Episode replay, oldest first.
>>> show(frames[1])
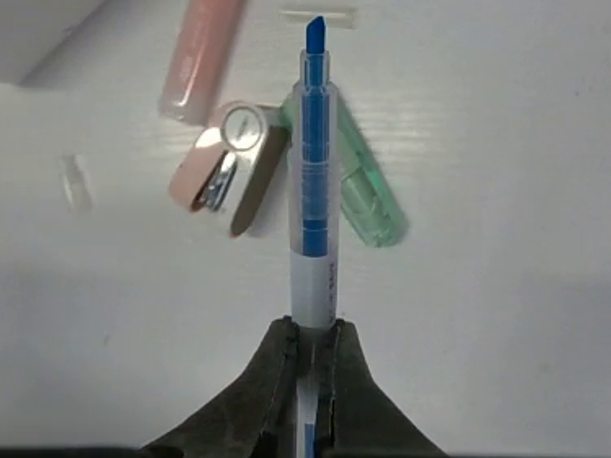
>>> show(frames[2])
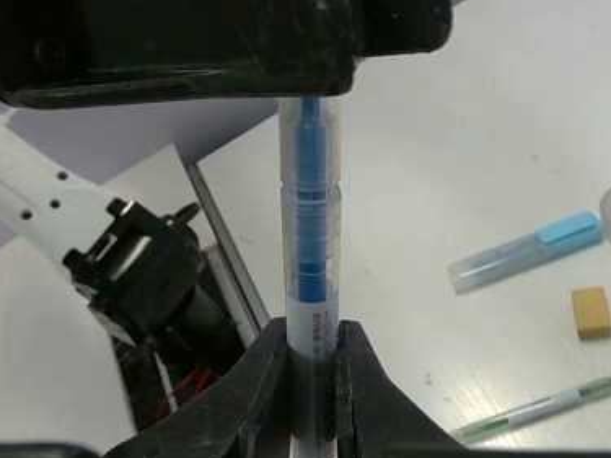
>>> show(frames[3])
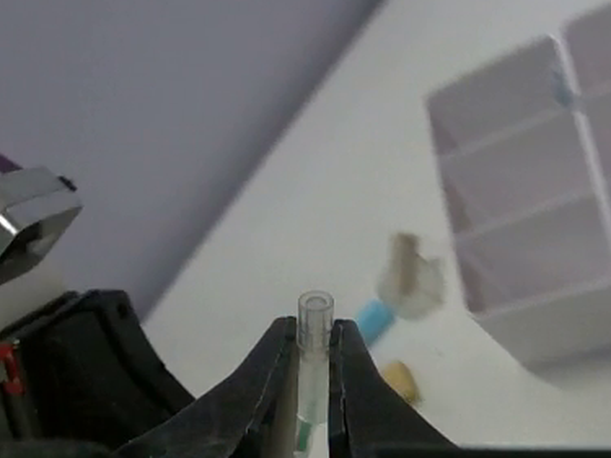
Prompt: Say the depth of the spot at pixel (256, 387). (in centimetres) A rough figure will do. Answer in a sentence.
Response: The spot at pixel (256, 387) appears at a camera distance of 10 centimetres.

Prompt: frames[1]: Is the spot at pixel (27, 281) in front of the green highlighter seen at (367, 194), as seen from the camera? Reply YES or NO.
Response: NO

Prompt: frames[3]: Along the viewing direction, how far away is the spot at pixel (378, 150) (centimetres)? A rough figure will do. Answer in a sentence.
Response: The range from the camera to the spot at pixel (378, 150) is 69 centimetres.

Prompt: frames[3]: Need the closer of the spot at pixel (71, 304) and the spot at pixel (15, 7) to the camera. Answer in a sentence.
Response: The nearer to the camera, of the spot at pixel (71, 304) and the spot at pixel (15, 7), is the spot at pixel (71, 304).

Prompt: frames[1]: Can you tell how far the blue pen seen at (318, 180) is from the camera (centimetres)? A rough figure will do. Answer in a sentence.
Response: The z-distance from the camera to the blue pen seen at (318, 180) is 12 centimetres.

